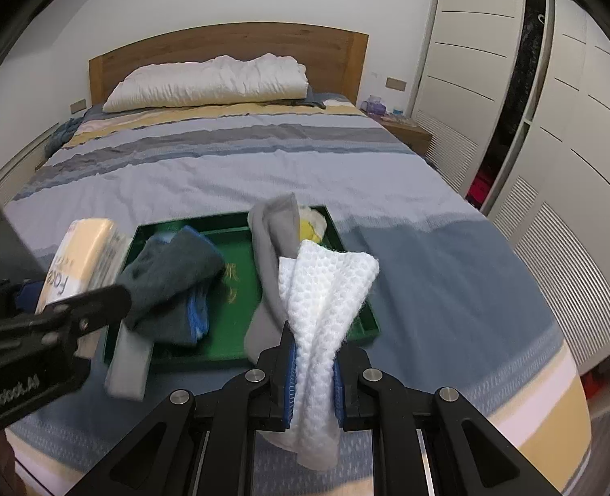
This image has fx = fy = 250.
Input: From the camera, how far is point x=347, y=214?
a: 39.3 centimetres b: 77.3 centimetres
Output: a
Input: Distance of point x=373, y=144 from camera < 40 centimetres?
a: No b: Yes
Output: a
Input: Point x=169, y=380 is how far from point x=373, y=144?
a: 135.7 centimetres b: 37.3 centimetres c: 19.6 centimetres d: 71.2 centimetres
Output: d
Input: How far is point x=195, y=168 from where the picture was taken?
a: 47.2 centimetres b: 70.8 centimetres c: 106.4 centimetres d: 159.7 centimetres
Output: a
Input: How far does the camera sit from point x=416, y=415?
a: 6.1 centimetres b: 3.4 centimetres
Output: a
Input: Find the real distance, not the image one, between point x=145, y=159 and point x=347, y=214.
a: 51.8 centimetres b: 97.2 centimetres
Output: a
